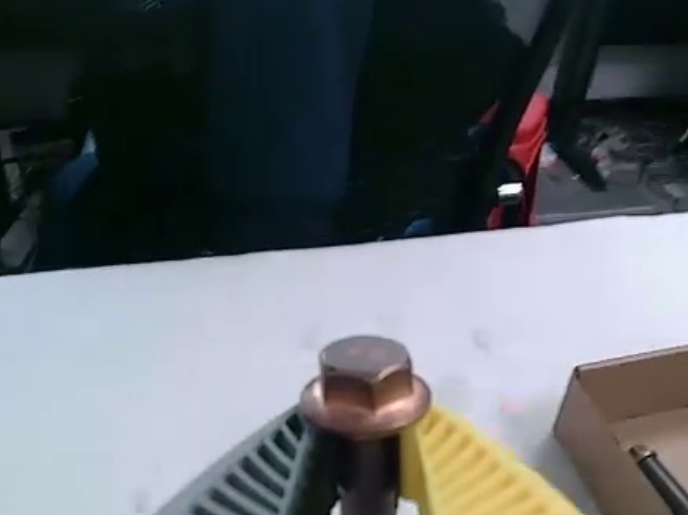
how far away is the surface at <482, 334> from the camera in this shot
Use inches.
18.4
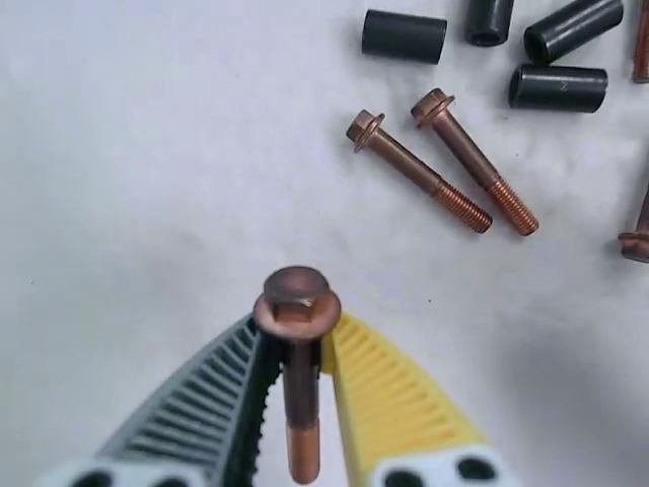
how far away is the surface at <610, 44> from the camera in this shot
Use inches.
7.8
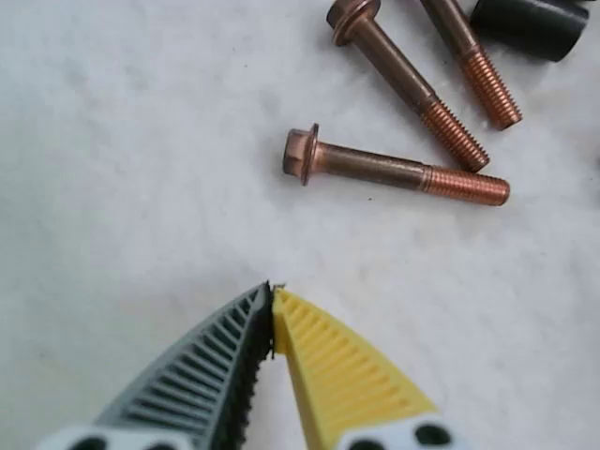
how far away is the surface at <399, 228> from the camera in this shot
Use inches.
5.7
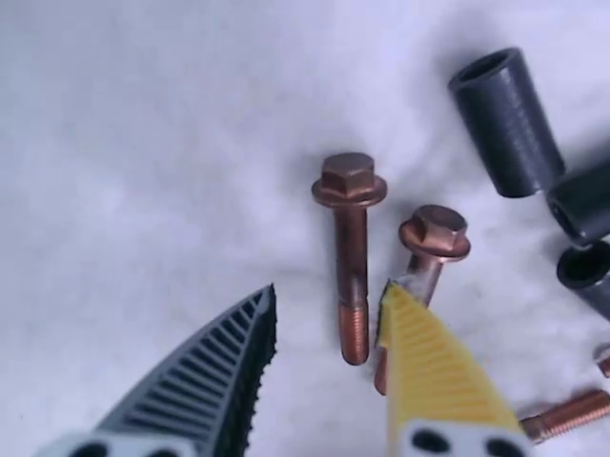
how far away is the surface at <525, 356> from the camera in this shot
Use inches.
6.2
